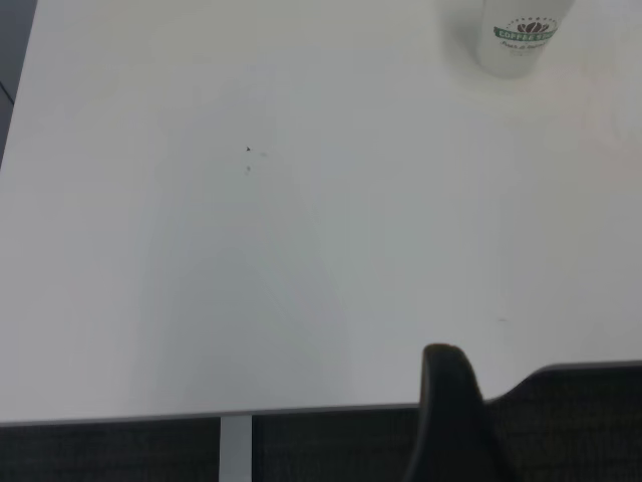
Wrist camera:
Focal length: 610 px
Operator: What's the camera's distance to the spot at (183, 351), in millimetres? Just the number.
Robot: 490
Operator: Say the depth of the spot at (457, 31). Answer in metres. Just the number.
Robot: 0.63
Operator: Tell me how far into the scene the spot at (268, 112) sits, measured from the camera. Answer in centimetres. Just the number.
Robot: 59
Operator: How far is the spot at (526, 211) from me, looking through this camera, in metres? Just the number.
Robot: 0.54
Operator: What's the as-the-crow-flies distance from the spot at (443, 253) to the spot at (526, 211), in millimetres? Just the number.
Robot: 86
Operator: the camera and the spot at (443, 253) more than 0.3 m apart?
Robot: yes
